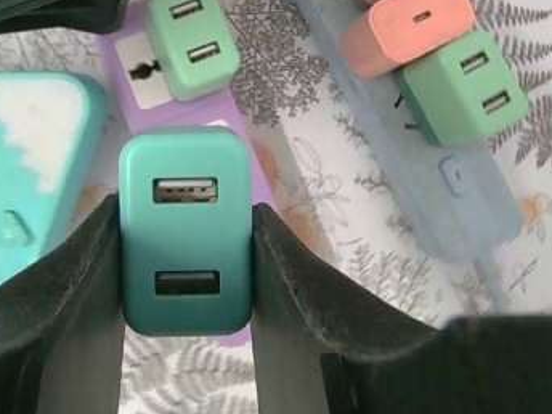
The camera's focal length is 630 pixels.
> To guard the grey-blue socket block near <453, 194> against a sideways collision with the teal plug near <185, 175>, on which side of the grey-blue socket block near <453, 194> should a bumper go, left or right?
left
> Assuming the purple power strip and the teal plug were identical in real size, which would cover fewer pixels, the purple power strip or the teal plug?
the purple power strip
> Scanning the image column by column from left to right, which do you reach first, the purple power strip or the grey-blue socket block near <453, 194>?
the purple power strip
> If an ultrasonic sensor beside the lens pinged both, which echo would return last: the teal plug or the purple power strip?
the purple power strip
